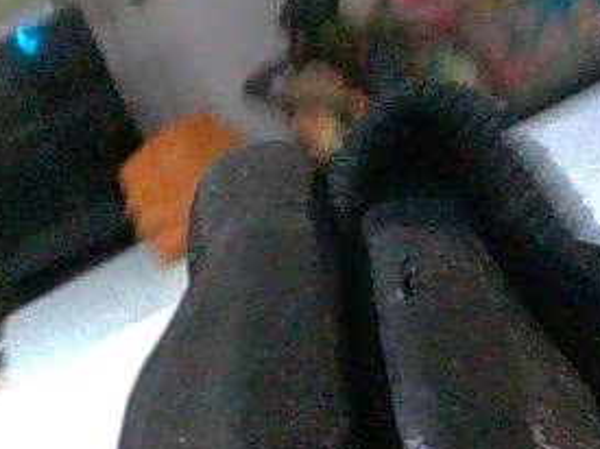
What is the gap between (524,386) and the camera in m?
0.063

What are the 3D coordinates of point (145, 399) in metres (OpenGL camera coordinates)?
(-0.011, -0.013, -0.065)

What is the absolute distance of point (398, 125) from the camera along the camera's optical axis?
0.084 metres

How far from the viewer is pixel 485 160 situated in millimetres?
82

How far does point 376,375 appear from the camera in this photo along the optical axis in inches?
2.67

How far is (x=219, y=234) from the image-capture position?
0.078m

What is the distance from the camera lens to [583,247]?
82 mm

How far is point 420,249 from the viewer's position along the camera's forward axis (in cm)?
7.3

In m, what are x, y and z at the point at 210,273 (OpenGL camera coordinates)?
(-0.007, -0.004, -0.073)

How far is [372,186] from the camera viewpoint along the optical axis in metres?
0.083

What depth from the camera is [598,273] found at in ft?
0.261

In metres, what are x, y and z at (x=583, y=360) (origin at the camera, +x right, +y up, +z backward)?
(0.023, -0.011, -0.076)

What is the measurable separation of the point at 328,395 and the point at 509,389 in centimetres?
1.2
